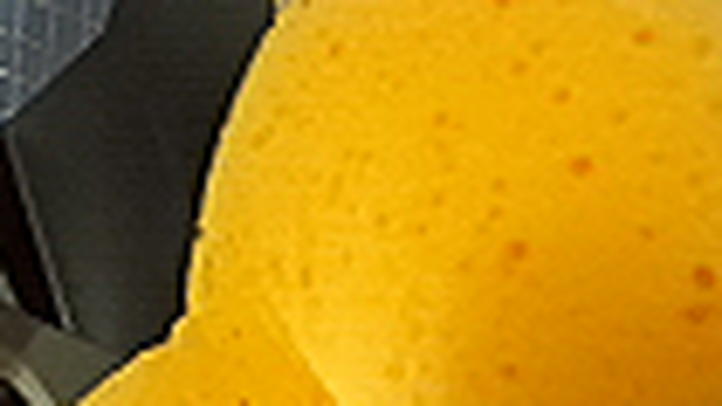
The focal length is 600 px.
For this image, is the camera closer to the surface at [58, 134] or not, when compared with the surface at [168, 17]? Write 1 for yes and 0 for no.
0

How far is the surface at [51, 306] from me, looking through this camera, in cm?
approx. 45.9 cm

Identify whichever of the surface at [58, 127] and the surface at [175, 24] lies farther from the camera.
the surface at [58, 127]

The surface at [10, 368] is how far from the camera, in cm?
approx. 29.3 cm

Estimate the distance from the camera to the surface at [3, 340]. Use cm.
approx. 29.6 cm

